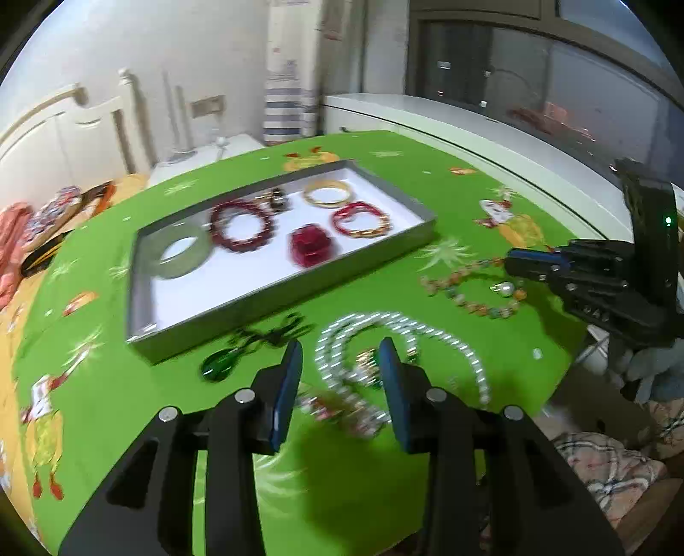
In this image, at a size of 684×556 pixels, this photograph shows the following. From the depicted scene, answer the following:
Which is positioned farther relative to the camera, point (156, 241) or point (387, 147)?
point (387, 147)

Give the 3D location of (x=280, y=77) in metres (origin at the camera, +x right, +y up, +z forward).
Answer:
(-0.246, 0.826, 0.815)

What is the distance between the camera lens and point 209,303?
0.674ft

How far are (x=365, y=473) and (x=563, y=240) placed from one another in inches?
15.53

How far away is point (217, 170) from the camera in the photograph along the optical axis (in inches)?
16.29

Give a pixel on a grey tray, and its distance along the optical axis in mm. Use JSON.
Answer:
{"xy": [278, 308], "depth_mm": 202}

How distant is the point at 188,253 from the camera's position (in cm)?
22.4

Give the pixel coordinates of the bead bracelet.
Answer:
[470, 306]

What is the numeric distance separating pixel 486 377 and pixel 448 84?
3.600 feet

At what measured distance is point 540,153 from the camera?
1.294 ft

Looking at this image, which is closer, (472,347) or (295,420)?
(295,420)

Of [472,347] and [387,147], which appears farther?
[387,147]

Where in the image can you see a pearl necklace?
[464, 348]

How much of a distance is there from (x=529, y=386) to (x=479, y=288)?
10.3cm

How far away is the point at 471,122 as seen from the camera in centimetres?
52.3

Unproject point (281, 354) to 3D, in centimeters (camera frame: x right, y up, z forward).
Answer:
(-4.2, -5.2, 17.8)

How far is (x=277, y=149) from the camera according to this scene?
1.557 feet

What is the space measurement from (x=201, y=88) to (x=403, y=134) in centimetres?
105.0

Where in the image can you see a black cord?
[218, 366]

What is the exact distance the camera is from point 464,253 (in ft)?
0.835

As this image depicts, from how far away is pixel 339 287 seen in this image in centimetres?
22.1
